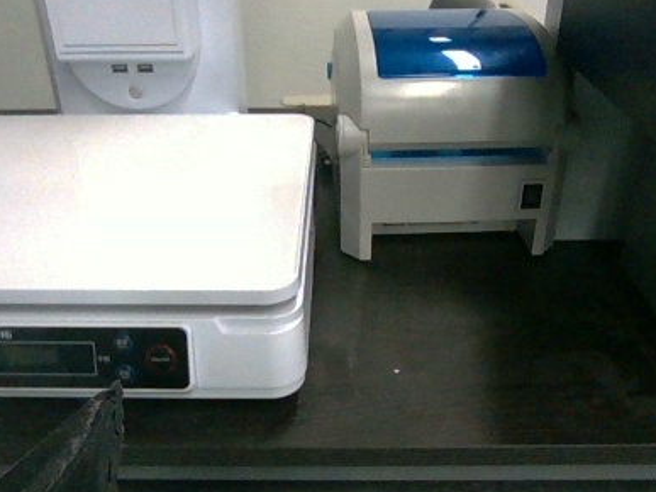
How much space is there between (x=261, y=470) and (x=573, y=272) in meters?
0.295

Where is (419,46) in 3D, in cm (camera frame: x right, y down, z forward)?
(6.8, -14.7, 50.9)

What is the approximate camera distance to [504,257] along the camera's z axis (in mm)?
560

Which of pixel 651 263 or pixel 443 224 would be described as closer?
pixel 651 263

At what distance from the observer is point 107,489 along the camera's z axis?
0.094 m

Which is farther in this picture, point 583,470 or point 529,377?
point 529,377

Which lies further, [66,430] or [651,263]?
[651,263]

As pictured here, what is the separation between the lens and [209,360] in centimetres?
37.3

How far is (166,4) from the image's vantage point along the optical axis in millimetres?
594

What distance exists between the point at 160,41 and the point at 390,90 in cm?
23.8

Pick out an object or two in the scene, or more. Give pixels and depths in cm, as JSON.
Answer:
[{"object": "white-and-blue printer", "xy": [446, 129], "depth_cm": 49.9}]

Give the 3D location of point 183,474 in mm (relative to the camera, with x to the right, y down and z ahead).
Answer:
(-82, 130, 389)

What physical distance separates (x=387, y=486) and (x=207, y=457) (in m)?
0.105

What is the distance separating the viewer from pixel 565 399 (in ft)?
1.355

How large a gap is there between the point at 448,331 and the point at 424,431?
0.099 metres

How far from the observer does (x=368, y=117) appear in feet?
1.624

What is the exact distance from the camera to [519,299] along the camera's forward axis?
0.508 m

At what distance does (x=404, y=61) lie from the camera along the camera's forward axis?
19.76 inches
